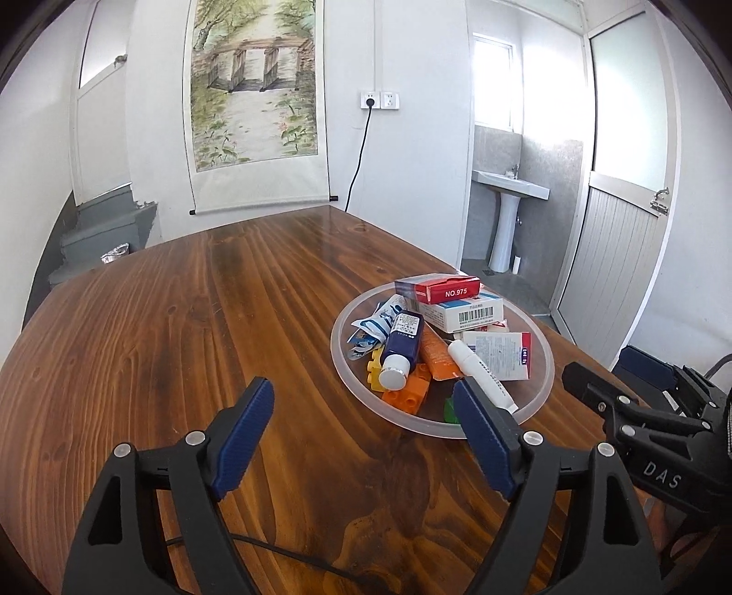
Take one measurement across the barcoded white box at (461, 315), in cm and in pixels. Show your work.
True size ≈ 2.7 cm
Endpoints: (459, 300), (464, 330)
Size in the image = √((464 - 459)² + (330 - 300)²) = 30 px
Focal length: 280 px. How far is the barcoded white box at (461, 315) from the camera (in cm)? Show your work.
Depth = focal length · true size / size in the image = 280 · 2.7 / 30 = 25.2 cm
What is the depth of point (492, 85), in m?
1.571
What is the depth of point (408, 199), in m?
1.231
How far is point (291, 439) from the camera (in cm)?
20.4
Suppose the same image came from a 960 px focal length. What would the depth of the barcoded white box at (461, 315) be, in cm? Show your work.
Depth = focal length · true size / size in the image = 960 · 2.7 / 30 = 86.4 cm
